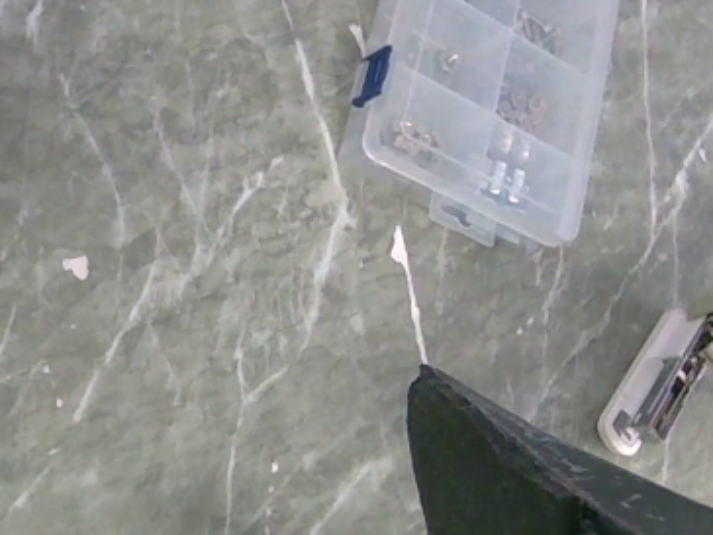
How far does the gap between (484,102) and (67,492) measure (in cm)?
29.0

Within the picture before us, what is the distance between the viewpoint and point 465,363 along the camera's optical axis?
0.48m

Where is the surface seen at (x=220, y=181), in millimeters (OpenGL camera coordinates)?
(-68, 43, -416)

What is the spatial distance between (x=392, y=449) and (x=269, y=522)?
0.08m

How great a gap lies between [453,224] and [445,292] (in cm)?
4.0

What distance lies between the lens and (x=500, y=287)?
1.658 ft

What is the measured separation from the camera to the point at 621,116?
58.1 centimetres

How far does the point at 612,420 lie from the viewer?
53.3cm

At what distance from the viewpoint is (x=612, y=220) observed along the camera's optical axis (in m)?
0.56

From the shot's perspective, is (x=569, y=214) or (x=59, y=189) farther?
(x=569, y=214)

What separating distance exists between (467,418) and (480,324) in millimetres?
378

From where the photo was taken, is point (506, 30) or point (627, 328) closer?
point (506, 30)

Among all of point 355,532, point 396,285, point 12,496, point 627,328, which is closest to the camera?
point 12,496

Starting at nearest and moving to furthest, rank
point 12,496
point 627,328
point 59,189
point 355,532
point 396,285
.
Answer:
point 12,496
point 59,189
point 355,532
point 396,285
point 627,328

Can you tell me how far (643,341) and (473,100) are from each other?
0.20 metres

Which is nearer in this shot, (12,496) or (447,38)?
(12,496)

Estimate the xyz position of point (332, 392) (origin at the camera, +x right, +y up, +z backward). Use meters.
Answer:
(-0.014, -0.064, -0.435)

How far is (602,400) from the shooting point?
0.54m

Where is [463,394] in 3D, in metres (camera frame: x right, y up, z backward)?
(0.015, -0.019, -0.128)

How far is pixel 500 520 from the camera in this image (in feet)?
0.35

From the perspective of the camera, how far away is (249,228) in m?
0.42

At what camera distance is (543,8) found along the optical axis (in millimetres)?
501

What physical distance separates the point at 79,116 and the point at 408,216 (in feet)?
0.62
